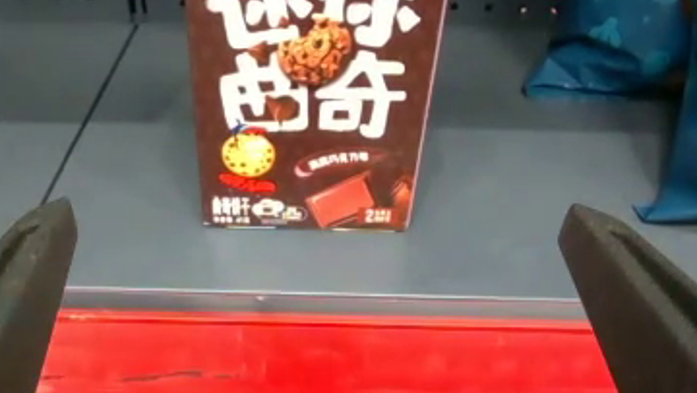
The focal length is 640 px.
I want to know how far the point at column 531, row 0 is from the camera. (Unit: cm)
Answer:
51.0cm
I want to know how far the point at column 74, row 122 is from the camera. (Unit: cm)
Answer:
35.1cm
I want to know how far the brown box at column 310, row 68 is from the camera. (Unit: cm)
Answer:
25.2cm
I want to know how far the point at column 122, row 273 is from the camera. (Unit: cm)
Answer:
25.5cm
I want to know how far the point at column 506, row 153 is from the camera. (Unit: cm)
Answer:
35.6cm
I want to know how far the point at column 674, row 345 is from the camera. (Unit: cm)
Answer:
9.5cm
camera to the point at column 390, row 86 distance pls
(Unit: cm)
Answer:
26.4cm
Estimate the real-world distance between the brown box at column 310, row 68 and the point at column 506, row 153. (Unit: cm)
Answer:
14.6cm
